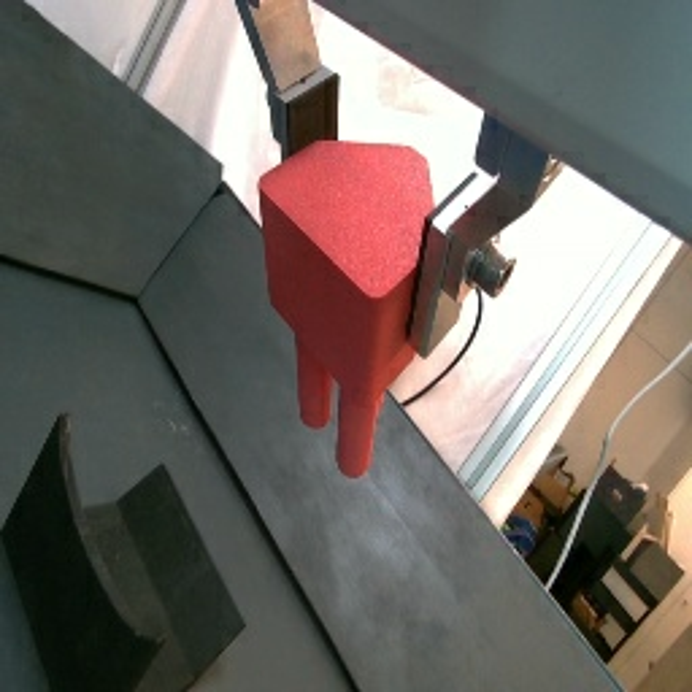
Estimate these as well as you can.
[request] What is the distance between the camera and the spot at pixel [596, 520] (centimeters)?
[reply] 351.8 cm
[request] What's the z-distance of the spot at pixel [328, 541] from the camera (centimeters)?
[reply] 44.0 cm
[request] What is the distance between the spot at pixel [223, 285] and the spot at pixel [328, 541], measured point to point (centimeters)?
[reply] 30.3 cm
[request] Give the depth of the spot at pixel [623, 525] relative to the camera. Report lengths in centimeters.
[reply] 341.7 cm
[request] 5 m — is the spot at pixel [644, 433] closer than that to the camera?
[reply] yes
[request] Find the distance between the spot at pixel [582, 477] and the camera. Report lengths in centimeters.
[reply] 387.6 cm
